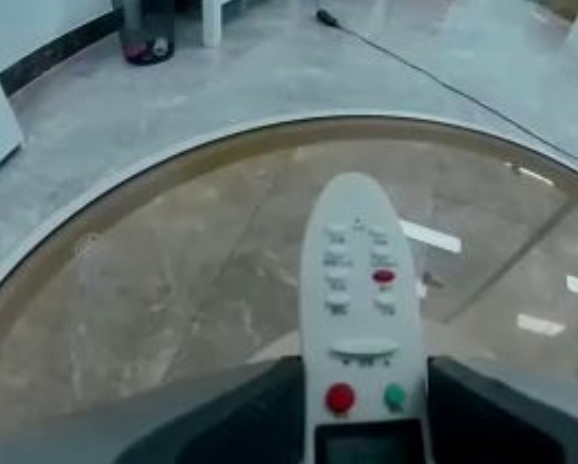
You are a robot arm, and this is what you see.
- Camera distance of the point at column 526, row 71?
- 148 cm.
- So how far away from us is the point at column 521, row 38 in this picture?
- 191 cm.
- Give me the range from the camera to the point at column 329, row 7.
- 163 cm.
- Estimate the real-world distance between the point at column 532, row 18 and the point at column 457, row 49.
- 230 cm.
